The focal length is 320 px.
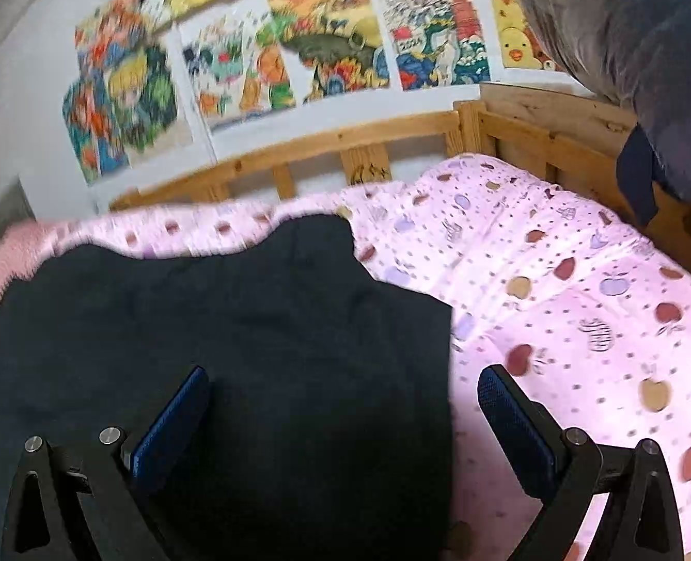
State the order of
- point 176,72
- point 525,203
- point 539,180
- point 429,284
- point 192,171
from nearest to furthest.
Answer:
point 429,284 < point 525,203 < point 539,180 < point 176,72 < point 192,171

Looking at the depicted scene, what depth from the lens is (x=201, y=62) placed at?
65.0 centimetres

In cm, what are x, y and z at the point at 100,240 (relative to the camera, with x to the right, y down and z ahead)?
(-34.9, -5.6, 35.4)

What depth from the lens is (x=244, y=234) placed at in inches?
13.15

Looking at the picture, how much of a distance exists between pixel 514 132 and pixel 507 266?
489 mm

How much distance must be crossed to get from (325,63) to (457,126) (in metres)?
0.372

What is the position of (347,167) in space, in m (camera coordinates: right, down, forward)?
(0.006, -0.289, 0.782)

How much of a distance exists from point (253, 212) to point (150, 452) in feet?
1.113

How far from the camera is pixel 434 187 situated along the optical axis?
1.029 ft

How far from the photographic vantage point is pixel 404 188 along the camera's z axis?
1.133 feet

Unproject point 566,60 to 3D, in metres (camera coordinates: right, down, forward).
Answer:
(0.322, -0.316, 0.292)

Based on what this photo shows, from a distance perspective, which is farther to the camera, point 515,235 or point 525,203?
point 525,203

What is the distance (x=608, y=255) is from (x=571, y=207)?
0.244 ft

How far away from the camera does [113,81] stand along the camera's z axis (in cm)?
63.9

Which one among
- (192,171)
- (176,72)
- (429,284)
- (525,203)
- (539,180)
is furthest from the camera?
(192,171)

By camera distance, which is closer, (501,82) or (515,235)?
(515,235)

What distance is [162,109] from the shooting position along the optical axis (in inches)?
28.27

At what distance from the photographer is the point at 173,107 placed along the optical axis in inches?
28.26

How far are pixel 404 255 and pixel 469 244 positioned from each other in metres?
0.053

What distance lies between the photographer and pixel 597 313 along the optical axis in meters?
0.142

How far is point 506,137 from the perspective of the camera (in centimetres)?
56.5

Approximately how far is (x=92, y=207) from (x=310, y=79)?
35.72 inches

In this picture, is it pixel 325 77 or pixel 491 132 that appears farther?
pixel 325 77
